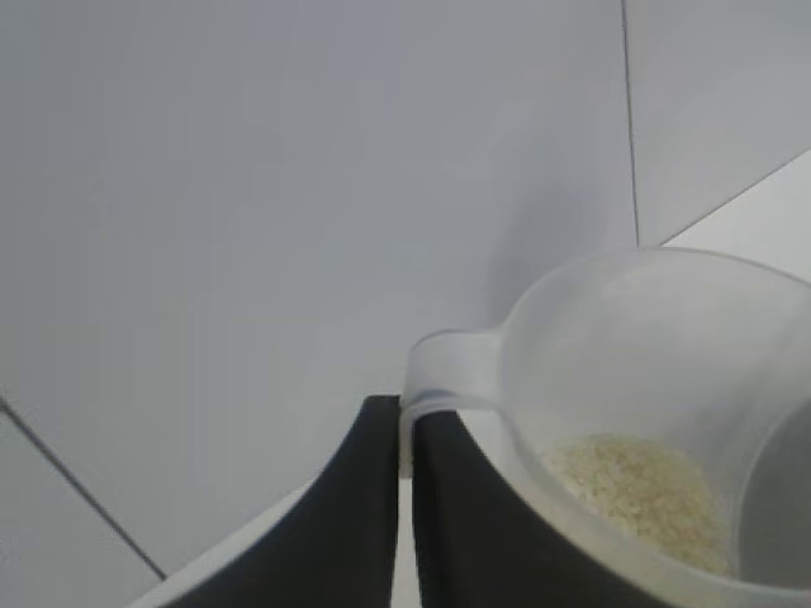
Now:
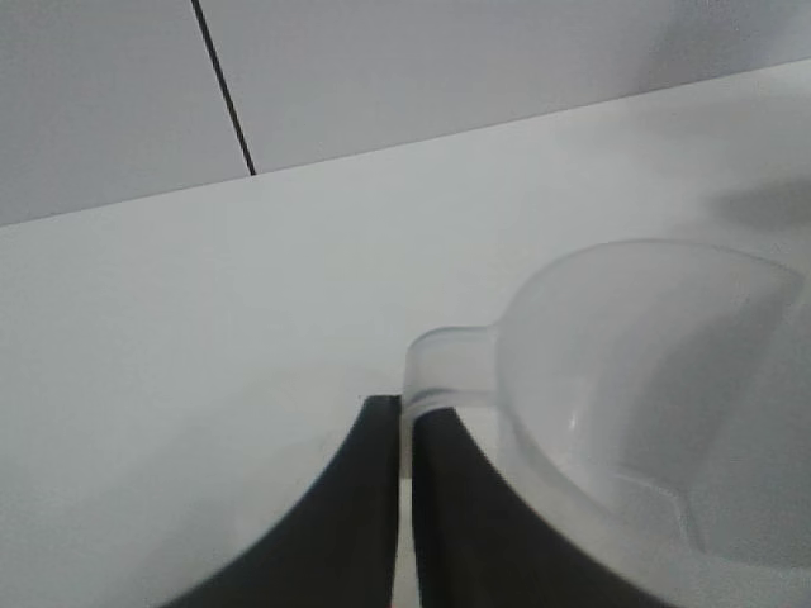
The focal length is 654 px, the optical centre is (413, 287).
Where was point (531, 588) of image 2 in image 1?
on the gripper
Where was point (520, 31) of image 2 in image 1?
[382, 340]
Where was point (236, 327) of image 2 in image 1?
out of view
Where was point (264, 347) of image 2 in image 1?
out of view
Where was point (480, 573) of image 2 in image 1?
on the gripper
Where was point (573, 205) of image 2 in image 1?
hidden
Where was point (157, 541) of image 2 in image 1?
out of view
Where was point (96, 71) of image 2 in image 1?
out of view
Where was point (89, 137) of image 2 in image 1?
out of view
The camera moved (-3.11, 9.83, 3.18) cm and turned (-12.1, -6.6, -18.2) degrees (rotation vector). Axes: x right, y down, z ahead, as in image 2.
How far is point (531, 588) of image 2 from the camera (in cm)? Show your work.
Same point in image 1: it moves with the camera, so can't triangulate
Depth: about 6.3 cm
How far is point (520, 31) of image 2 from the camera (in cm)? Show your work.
Same point in image 1: (382, 340)
Lens distortion: small
Without the rotation = (382, 340) rotated by (12.1, 6.6, 18.2) degrees = (463, 203)
Shift in y = 203 - 31 = 172 px
Pixels from centre = 203 - 287 = -84 px
Depth = (focal length * move down - pixels from centre * move ahead) / shift = (654 * 9.83 - (-84) * 3.18) / 172 = (6428.82 - (-267.12)) / 172 = 6695.94 / 172 = 38.9 cm
